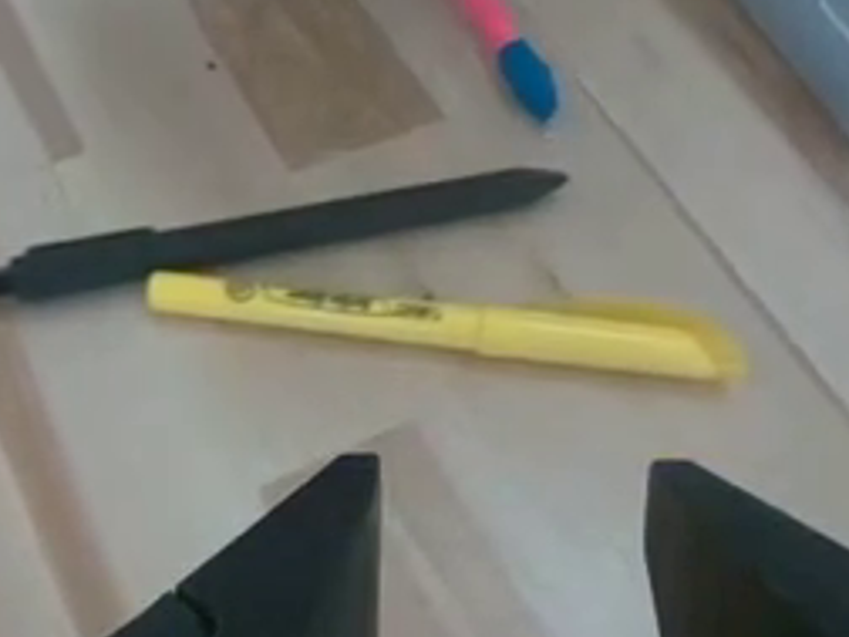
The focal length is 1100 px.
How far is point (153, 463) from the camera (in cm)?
23.1
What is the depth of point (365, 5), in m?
0.315
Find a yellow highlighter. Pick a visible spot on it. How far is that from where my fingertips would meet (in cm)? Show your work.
Where the fingertips would meet: pixel (523, 498), depth ~ 10.9 cm
Yellow highlighter: pixel (638, 338), depth ~ 25.2 cm
Ahead = object depth - fingertip depth = 25.2 - 10.9 = 14.3 cm
Right of the fingertips ~ 4.0 cm
Down from the fingertips ~ -1.2 cm
Distance = sqrt(ahead**2 + right**2 + down**2) = sqrt(14.3**2 + 4.0**2 + (-1.2)**2) = 14.9 cm
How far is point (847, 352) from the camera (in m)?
0.271
